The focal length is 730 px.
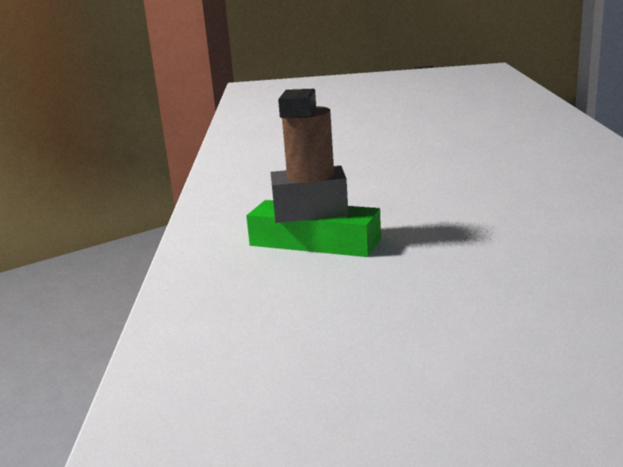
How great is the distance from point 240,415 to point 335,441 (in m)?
0.061

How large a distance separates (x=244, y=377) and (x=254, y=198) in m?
0.335

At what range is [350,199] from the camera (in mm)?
746

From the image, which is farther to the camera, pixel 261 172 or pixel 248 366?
pixel 261 172

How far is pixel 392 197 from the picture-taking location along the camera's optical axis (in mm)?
744

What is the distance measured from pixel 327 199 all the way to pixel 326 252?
0.155ft

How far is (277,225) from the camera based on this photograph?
2.086ft

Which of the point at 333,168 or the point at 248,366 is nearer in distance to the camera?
the point at 248,366

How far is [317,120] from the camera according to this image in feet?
1.934

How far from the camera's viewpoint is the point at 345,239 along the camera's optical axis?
24.27 inches

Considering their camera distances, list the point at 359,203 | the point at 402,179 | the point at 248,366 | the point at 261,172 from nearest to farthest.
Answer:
the point at 248,366 → the point at 359,203 → the point at 402,179 → the point at 261,172

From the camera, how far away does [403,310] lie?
0.527 meters

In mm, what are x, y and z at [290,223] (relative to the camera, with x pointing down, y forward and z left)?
(-9, 630, 18)

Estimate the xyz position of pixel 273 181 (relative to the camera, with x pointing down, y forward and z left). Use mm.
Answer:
(-44, 617, 32)

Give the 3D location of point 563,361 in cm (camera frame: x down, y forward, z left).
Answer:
(7.9, 45.5, -15.6)

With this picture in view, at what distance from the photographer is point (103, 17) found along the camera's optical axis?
2.603m

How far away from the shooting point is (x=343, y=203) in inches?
24.41

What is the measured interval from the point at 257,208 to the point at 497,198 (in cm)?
24.1

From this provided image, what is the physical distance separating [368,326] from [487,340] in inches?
3.20

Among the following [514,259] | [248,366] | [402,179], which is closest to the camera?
[248,366]

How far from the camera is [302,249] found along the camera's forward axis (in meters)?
0.636

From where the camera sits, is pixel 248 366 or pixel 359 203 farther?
pixel 359 203

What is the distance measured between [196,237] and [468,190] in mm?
280
